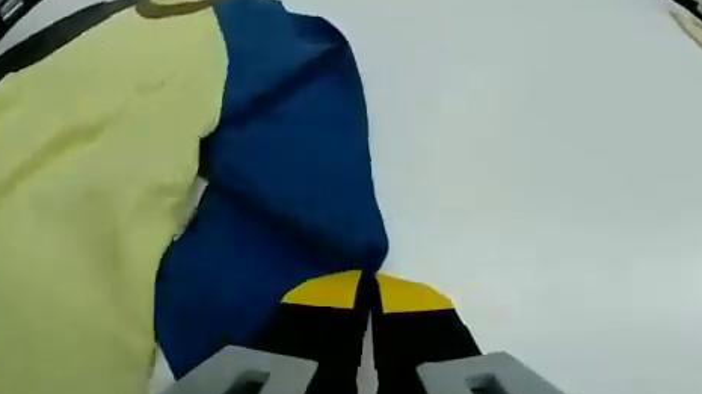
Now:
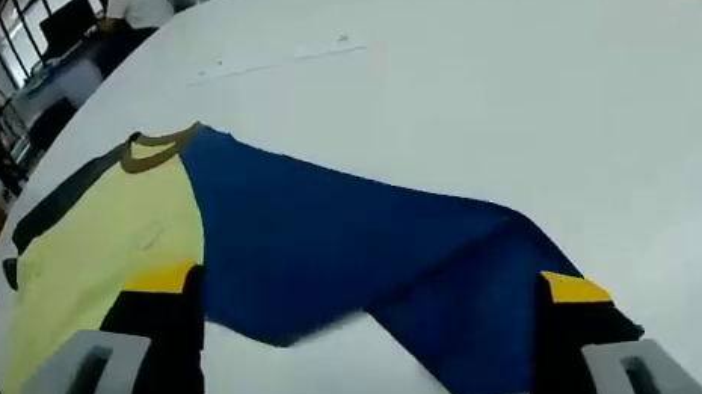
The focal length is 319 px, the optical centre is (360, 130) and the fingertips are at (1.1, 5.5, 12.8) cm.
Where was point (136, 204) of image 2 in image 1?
[147, 48]
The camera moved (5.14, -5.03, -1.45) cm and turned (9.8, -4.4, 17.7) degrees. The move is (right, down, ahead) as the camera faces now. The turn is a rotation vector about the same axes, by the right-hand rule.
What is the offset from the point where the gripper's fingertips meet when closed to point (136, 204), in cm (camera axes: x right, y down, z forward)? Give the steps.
Match in image 1: (147, 48)
Lens distortion: too large to triangulate
Depth by eye ≈ 25.4 cm
Right of the camera ≈ -22.3 cm
Down from the camera ≈ 7.4 cm
From the fingertips = (right, down, depth) - fingertips = (-22.3, 7.4, 25.4) - (1.1, 5.5, 12.8) = (-23.4, 1.9, 12.6) cm
Would the fingertips close on that exact spot? no
